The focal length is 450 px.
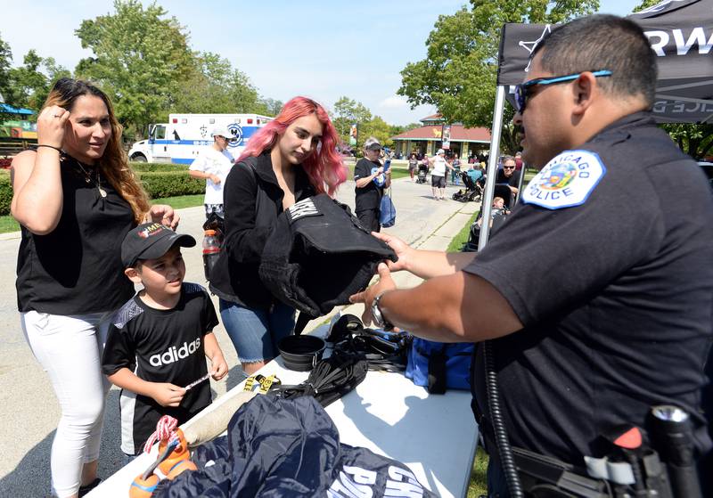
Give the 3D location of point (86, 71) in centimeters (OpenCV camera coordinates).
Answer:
(-2157, -1419, 3569)

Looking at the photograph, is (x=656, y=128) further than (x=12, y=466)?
No

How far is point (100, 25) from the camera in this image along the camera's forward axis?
37469mm

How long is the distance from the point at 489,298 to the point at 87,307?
1.96m

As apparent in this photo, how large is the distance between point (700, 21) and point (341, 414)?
4.48 meters

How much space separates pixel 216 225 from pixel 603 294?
5.31 metres

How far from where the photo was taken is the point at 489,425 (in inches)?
54.0

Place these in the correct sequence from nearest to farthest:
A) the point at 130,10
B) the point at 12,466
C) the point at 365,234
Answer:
the point at 365,234
the point at 12,466
the point at 130,10

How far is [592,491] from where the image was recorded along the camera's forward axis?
3.61 feet

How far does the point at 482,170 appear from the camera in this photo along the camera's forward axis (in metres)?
20.6

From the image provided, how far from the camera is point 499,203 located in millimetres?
7797

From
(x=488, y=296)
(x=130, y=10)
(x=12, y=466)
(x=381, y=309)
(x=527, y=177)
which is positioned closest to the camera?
(x=488, y=296)

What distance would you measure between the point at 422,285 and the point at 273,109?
7555cm

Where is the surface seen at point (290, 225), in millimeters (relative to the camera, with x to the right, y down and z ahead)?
(-307, -109, 2092)

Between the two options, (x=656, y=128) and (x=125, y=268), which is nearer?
(x=656, y=128)

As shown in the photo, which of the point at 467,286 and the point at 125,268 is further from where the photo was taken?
the point at 125,268

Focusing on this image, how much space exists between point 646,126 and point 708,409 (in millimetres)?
746

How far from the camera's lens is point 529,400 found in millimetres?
1194

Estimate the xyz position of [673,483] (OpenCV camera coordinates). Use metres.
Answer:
(0.73, 0.54, 1.03)

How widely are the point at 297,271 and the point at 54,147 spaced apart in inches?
47.6

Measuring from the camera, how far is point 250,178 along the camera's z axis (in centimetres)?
236

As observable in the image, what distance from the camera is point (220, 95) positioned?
36344 mm

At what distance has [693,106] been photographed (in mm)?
5355
